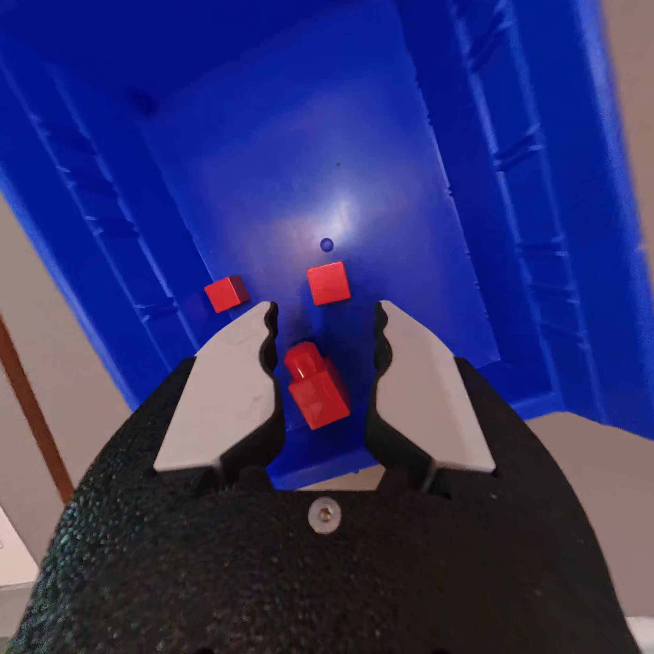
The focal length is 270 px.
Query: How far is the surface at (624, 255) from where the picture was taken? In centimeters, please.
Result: approximately 10.0 centimeters
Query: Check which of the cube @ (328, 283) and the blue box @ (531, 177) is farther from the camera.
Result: the cube
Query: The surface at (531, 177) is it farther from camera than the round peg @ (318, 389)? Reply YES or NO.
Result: NO
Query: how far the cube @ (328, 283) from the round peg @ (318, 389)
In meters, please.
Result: approximately 0.074 meters
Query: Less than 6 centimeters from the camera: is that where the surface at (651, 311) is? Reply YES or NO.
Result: NO
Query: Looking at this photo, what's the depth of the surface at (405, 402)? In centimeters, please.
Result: approximately 7.5 centimeters
